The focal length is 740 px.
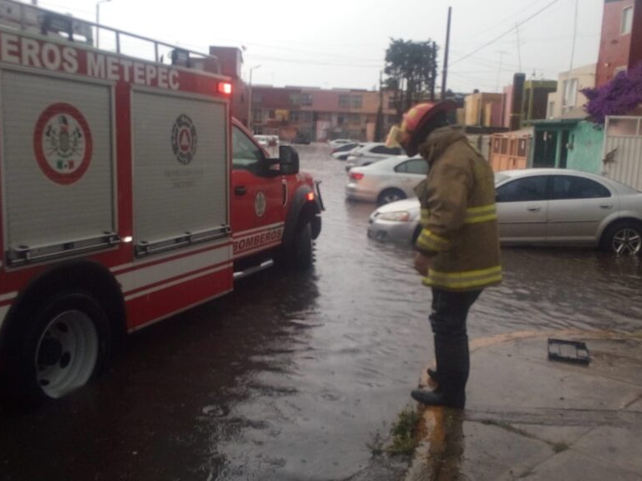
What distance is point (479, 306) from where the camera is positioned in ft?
26.7

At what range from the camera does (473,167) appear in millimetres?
4282

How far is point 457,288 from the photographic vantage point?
14.2 ft

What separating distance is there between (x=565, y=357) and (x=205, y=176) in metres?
3.35

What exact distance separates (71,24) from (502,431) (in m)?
3.87

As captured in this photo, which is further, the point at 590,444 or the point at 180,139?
the point at 180,139

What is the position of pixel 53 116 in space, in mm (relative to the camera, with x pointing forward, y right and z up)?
(4623, -1668, 776)

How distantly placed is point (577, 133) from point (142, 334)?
65.4ft

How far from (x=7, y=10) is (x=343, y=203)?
15033 mm

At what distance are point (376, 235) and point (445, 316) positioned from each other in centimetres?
798

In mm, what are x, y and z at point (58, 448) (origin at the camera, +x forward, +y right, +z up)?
(4278, -1520, -1201)

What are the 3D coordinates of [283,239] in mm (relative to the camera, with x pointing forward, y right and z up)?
(9066, -457, 15)

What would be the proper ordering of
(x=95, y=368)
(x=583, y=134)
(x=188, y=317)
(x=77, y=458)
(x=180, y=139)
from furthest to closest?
(x=583, y=134) → (x=188, y=317) → (x=180, y=139) → (x=95, y=368) → (x=77, y=458)

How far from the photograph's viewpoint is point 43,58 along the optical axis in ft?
14.7

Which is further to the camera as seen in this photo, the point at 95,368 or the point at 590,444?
the point at 95,368

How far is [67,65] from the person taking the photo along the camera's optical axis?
4697 millimetres

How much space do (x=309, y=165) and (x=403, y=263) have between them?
97.8 feet

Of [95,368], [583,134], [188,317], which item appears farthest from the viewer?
[583,134]

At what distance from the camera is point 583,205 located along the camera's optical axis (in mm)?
11748

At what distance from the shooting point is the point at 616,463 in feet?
12.8

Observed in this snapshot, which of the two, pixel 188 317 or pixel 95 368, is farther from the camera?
pixel 188 317

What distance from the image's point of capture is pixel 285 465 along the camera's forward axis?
4.10 m

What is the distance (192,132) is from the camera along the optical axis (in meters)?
6.26
